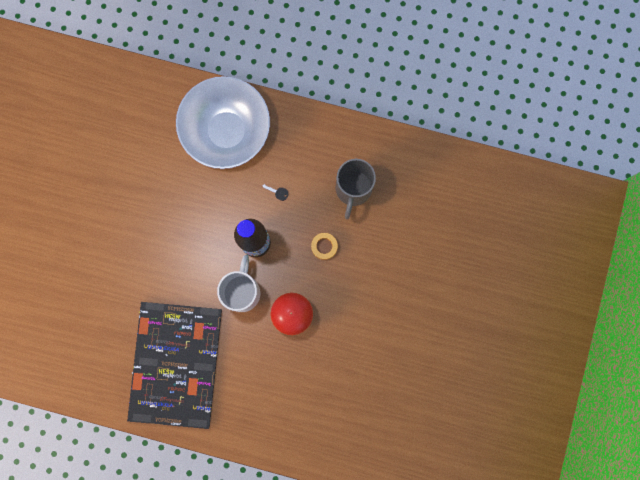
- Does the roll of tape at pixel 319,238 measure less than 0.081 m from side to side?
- Yes
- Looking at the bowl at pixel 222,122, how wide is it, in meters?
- Approximately 0.18 m
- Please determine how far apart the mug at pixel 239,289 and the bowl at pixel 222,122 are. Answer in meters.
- Approximately 0.34 m
